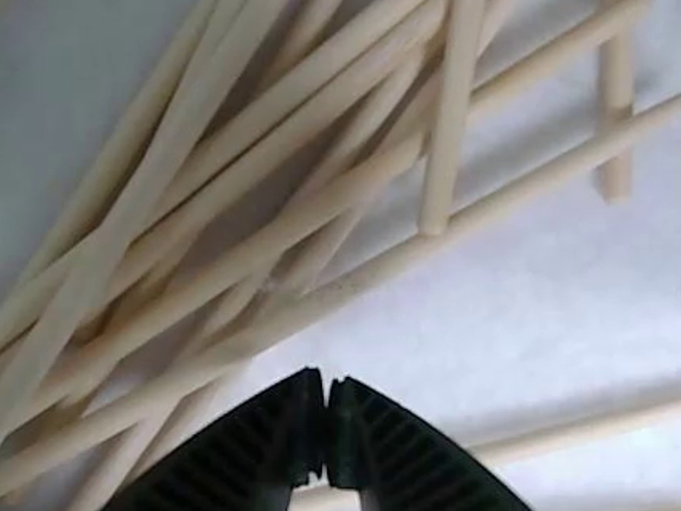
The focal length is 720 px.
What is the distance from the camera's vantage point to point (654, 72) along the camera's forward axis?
15.0 centimetres

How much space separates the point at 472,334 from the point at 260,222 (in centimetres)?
5.0

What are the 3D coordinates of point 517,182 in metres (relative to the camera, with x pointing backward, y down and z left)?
(-0.146, -0.015, -0.036)

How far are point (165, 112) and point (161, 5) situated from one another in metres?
0.019

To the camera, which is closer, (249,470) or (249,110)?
(249,470)

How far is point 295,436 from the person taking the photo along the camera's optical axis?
11.7cm

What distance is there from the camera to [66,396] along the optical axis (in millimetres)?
134

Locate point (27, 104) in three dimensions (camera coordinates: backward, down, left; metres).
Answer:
(-0.133, -0.027, 0.056)

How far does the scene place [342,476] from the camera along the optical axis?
118 mm

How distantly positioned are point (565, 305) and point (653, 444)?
40 mm

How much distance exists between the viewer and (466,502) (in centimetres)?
9.7

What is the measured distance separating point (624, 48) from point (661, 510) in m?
0.102

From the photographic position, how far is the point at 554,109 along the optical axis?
0.148 m

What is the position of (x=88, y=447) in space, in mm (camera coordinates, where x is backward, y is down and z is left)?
(-132, 35, 46)

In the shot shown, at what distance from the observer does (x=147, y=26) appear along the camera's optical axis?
0.443ft

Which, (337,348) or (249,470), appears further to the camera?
(337,348)

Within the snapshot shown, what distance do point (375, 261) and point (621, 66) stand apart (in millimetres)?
63

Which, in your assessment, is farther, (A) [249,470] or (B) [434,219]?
(B) [434,219]

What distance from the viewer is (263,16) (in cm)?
13.0

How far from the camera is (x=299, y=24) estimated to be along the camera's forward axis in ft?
0.448

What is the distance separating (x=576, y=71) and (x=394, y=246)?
5.2cm
